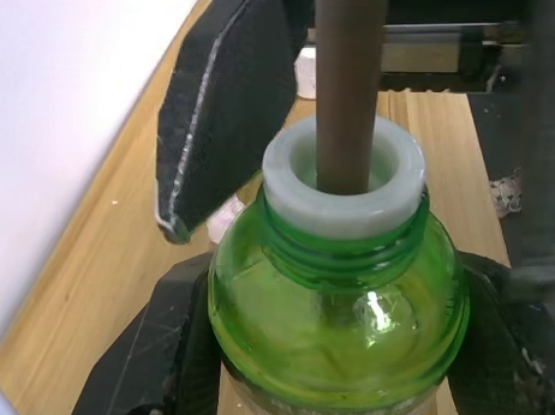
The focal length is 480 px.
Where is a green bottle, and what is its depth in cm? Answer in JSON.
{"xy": [340, 301], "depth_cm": 6.4}
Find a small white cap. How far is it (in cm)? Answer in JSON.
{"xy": [342, 217], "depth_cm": 5.6}
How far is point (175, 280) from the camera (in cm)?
7.7
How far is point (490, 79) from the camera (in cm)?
10.8
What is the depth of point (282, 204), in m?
0.06
